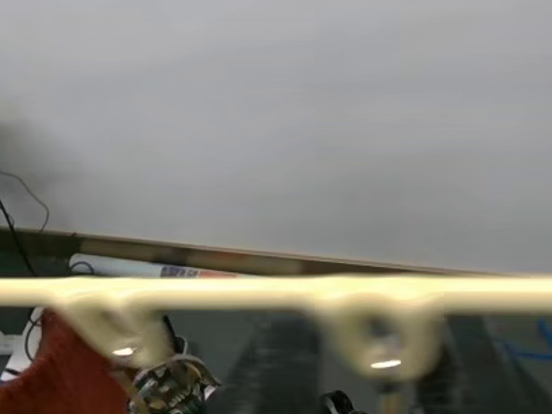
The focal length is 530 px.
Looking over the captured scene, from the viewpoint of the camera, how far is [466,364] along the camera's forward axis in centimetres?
6.9

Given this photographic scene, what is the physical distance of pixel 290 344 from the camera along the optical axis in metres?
0.075

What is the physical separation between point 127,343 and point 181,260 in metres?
1.108

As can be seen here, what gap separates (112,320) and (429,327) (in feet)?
0.176

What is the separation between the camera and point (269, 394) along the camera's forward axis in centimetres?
6.7

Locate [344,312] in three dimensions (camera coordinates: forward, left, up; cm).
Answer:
(7.2, -1.0, -1.5)

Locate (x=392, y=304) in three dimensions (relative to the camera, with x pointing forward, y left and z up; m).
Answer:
(0.071, -0.016, -0.013)

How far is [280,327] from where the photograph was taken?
3.05 inches

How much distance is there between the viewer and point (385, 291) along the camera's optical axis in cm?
7.2

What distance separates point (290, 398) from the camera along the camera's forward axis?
6.6cm

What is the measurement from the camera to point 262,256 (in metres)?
1.118

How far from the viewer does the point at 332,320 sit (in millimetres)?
72

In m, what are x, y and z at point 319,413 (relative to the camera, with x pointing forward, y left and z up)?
(0.065, -0.005, -0.026)

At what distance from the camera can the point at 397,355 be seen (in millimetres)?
73
